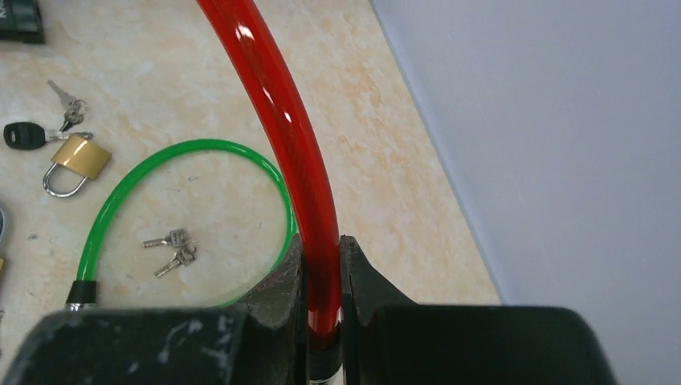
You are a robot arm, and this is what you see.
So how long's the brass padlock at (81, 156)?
That's around 2.3 inches.
